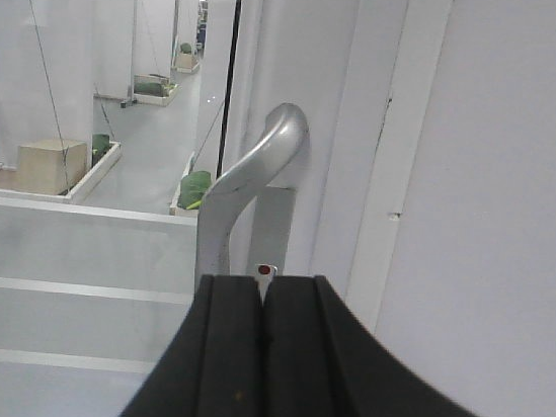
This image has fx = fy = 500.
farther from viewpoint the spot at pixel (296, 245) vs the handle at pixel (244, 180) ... the spot at pixel (296, 245)
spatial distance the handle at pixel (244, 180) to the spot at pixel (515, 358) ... 13 in
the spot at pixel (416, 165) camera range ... 15 in
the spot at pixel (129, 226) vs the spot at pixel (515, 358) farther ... the spot at pixel (515, 358)
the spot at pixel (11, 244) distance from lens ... 15 in
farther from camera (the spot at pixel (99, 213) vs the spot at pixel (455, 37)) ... the spot at pixel (99, 213)
